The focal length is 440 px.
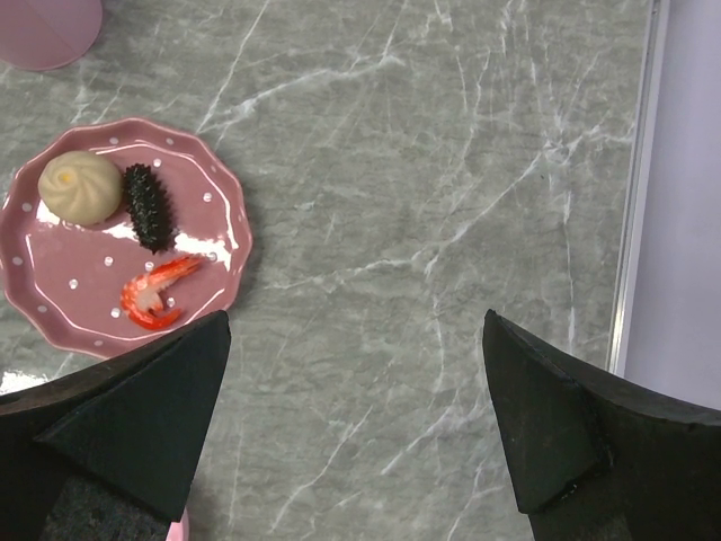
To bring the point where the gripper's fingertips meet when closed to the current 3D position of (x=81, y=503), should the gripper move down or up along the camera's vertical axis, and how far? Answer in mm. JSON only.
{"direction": "down", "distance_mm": 22}

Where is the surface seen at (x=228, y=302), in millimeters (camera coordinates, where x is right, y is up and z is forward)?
(-113, -28, 357)

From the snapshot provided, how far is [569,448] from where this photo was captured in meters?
0.08

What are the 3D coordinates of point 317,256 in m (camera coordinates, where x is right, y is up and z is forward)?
(-0.045, 0.010, 0.389)

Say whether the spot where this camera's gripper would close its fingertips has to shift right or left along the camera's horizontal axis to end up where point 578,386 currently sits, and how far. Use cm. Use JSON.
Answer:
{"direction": "right", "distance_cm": 4.6}

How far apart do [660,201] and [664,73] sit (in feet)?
0.46

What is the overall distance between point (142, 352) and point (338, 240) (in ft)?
0.96

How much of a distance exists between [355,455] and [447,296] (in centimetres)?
15.9

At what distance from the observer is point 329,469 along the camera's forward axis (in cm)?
37.5

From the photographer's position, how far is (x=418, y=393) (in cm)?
38.8

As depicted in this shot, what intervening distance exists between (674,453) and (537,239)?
1.250 ft

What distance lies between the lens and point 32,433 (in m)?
0.06

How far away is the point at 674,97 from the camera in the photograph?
436 millimetres

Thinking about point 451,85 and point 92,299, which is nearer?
point 92,299

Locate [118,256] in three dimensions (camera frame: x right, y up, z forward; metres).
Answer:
(-0.206, 0.010, 0.362)

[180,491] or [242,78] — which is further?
[242,78]

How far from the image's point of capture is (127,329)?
358 mm

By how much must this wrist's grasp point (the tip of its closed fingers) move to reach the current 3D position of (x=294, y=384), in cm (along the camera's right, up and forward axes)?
(-5.8, -8.1, 22.8)

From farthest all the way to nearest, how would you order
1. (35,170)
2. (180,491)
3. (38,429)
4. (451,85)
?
1. (451,85)
2. (35,170)
3. (180,491)
4. (38,429)

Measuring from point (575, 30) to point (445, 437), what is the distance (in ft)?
1.35

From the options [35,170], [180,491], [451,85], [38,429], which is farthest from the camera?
[451,85]

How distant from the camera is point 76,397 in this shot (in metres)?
0.08

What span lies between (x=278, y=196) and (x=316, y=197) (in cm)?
3.3

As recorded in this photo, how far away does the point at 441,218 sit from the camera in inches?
15.93

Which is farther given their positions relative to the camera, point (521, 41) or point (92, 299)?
point (521, 41)

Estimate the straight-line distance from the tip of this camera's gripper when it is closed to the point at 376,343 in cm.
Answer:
24.4

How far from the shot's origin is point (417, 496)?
38.0 cm
